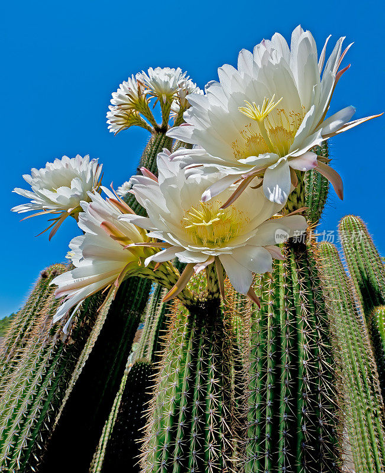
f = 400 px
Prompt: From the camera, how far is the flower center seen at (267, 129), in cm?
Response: 35 centimeters

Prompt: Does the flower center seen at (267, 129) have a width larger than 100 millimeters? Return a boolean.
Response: false

